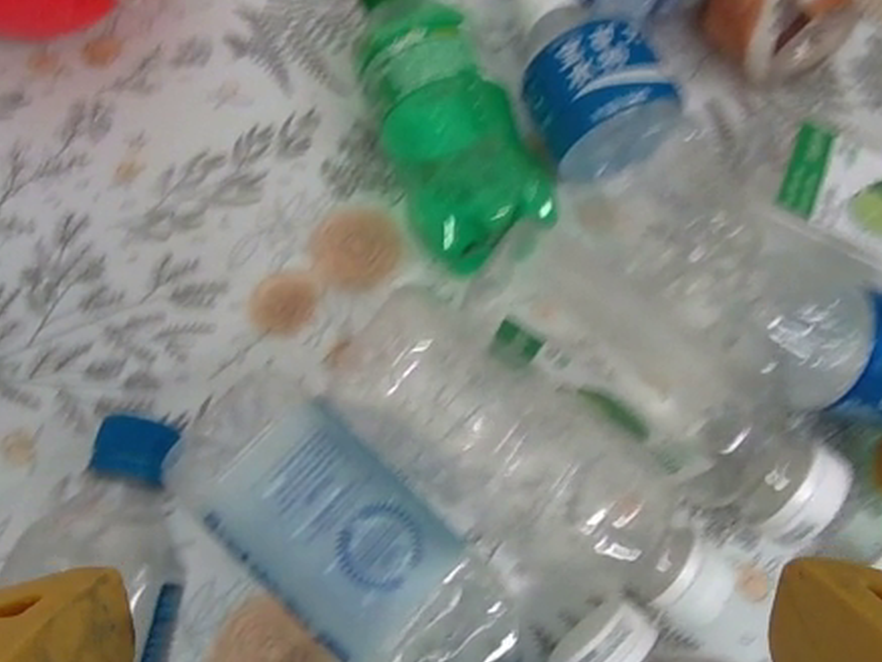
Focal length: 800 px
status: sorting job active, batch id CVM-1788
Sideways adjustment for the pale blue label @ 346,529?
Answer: left: 33 mm
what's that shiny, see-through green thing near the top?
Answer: it's a green plastic bottle.
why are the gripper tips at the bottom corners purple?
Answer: they aren't purple, they're yellow.
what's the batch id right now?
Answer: CVM-1788
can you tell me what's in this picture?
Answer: a bunch of plastic bottles lying on a white surface with a leaf and flower pattern, with yellow gripper tips at the bottom corners.
